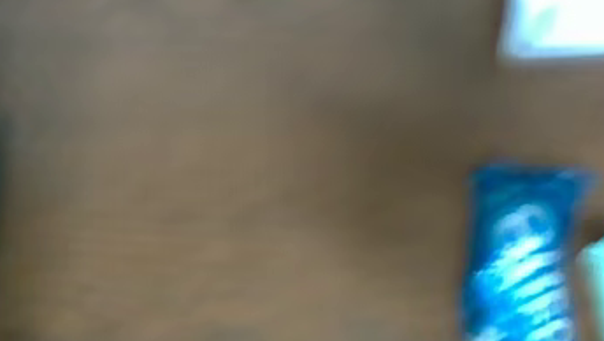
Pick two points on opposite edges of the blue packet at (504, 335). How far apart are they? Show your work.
Actual size ≈ 6.2 cm
Endpoints: (464, 334), (575, 338)
Size in pixels = √((575 − 464)² + (338 − 334)²) = 111 px
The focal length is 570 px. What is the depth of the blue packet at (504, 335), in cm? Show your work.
Depth = focal length × actual size / size in pixels = 570 × 6.2 / 111 = 31.8 cm
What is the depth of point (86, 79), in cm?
41.2
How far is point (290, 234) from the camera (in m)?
0.364
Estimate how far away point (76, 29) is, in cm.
42.4
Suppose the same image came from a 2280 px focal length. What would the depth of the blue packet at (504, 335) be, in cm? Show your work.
Depth = focal length × actual size / size in pixels = 2280 × 6.2 / 111 = 127.4 cm
